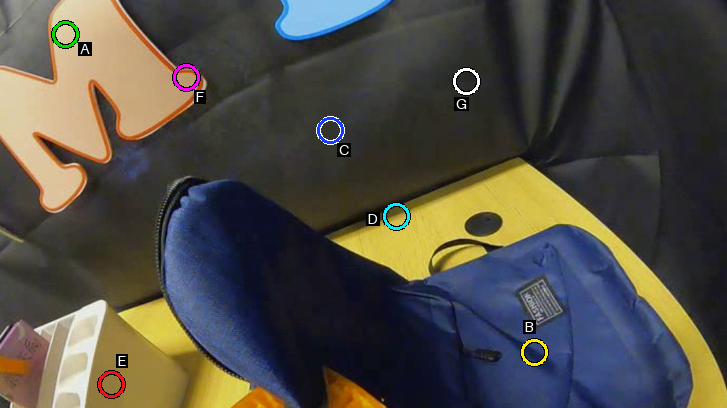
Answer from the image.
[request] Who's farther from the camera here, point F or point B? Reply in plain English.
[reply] Point F is the farther one.
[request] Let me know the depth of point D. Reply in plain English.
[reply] Point D sits about 548 mm away.
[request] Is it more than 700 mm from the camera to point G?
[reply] Nope
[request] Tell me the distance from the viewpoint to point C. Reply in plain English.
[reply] About 452 mm.
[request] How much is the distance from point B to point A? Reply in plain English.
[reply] Around 694 mm.
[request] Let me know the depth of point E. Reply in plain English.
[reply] 257 mm.
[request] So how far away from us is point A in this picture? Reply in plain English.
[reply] About 274 mm.
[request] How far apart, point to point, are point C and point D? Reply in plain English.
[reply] Close to 192 mm.
